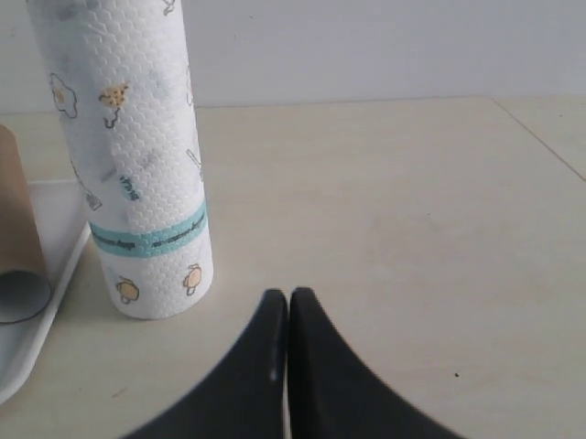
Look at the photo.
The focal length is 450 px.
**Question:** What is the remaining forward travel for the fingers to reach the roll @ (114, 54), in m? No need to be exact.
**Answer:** 0.15 m

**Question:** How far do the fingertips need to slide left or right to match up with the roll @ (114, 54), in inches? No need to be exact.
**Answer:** left by 4 in

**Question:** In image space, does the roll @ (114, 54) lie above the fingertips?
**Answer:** yes

